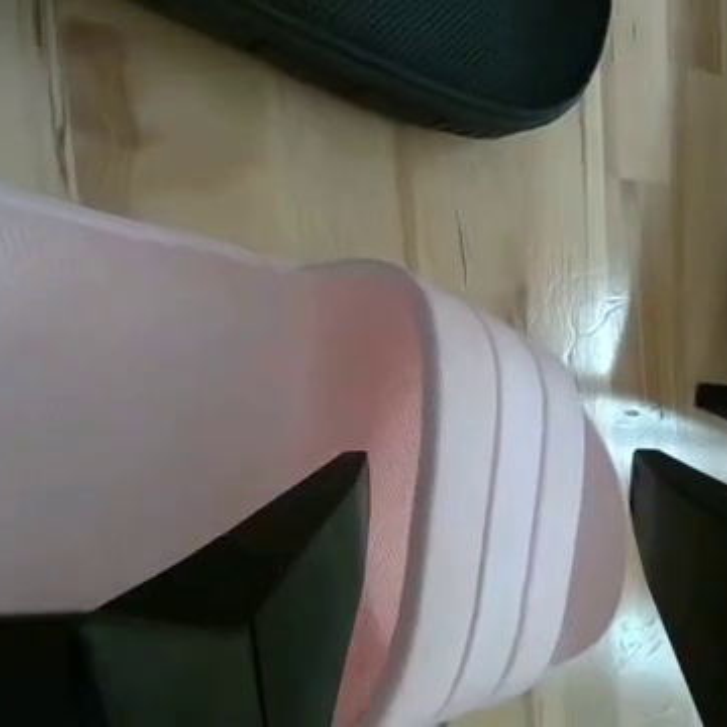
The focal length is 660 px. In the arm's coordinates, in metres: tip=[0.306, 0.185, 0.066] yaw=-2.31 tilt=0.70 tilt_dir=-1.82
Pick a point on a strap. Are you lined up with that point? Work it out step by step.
Strap: pixel (485, 465)
Where the gripper would land if it went straight down: (443, 459)
Error right in the image ≈ 0.013 m
Error up in the image ≈ -0.003 m
Image right, in the arm's axes = (cos(yaw), sin(yaw)) = (cos(-2.31), sin(-2.31)) = (-0.674, -0.739)
Image up, in the arm's axes = (-sin(yaw), cos(yaw)) = (0.739, -0.674)
Move = error right × image right + error up × image up = 0.013 × (-0.674, -0.739) + (-0.003) × (0.739, -0.674) = (-0.011, -0.008) m
Goal = tip + move = (0.306, 0.185) + (-0.011, -0.008) = (0.295, 0.177) m
Length of the move = √((-0.011)² + (-0.008)²) = 0.014 m
Lined up (within 0.02 m)? 0.014 < 0.02, so yes
